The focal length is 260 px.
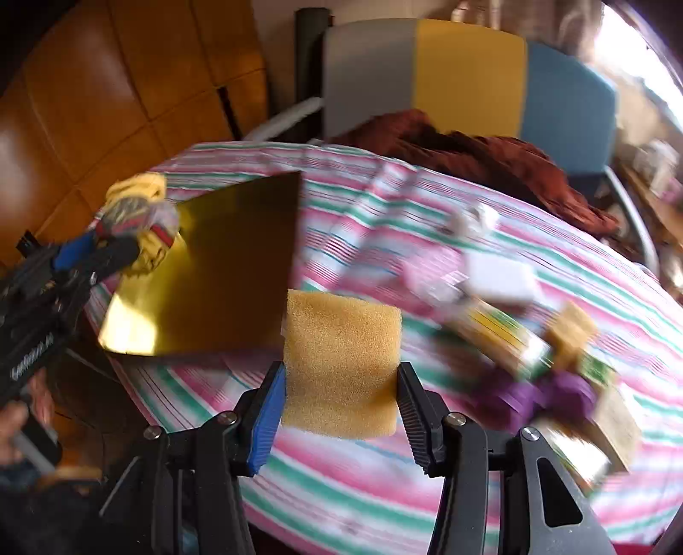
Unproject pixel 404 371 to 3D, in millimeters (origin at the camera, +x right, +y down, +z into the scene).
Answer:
(27, 30, 105)

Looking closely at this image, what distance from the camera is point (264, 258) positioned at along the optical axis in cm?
33.0

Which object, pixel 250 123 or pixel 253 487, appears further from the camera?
pixel 250 123

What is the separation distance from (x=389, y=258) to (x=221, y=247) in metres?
0.243

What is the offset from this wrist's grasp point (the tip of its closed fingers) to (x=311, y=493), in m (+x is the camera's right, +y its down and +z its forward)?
(-0.025, 0.127, 0.047)

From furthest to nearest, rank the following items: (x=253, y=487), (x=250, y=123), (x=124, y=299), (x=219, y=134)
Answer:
(x=250, y=123), (x=219, y=134), (x=124, y=299), (x=253, y=487)

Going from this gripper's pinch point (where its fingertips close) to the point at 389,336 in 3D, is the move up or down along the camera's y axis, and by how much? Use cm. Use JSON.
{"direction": "up", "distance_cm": 2.0}

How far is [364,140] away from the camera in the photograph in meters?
0.527

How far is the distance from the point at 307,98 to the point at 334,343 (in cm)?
122.8

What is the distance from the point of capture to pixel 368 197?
1.219ft

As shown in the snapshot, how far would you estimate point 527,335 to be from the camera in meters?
0.195

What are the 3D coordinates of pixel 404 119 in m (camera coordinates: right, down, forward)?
(0.149, -0.416, 0.492)

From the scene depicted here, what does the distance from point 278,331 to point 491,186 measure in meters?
0.473

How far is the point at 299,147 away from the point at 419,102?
0.534 metres

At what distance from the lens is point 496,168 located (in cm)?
41.1

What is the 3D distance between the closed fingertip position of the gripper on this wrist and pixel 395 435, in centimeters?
11.5

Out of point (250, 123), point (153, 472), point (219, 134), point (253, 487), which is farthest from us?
point (250, 123)

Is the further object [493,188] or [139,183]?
[493,188]

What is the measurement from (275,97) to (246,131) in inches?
12.69

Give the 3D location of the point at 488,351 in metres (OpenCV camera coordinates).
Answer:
(0.133, 0.046, 0.206)

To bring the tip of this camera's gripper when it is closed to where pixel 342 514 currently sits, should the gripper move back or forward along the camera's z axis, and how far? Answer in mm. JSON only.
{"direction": "forward", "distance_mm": 35}

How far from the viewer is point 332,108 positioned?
85.9 cm

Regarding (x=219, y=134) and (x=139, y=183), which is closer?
(x=139, y=183)

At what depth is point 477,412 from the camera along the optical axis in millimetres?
199

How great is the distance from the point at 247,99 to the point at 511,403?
60.00 inches

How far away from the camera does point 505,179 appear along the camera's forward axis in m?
0.404

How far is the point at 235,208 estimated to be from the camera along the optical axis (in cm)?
39.6
